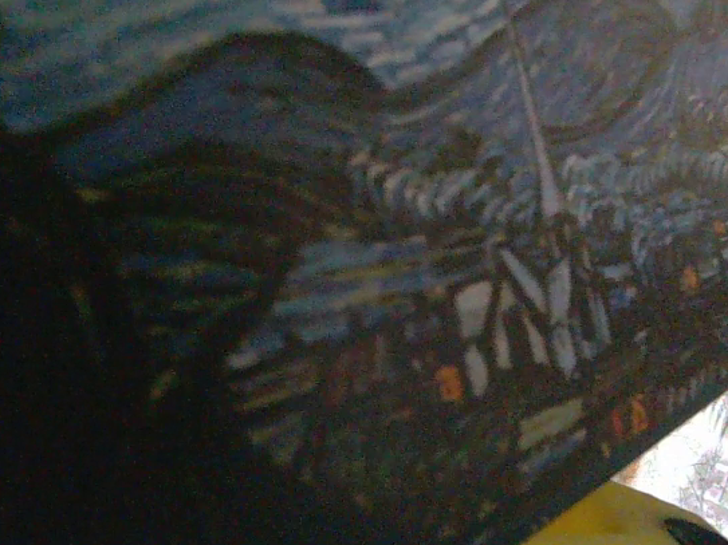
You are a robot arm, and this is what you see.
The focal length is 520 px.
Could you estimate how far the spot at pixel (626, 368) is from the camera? That's 6.2 cm.
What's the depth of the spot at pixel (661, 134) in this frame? It's about 6.4 cm away.
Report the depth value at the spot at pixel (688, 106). 6.5 cm from the camera.
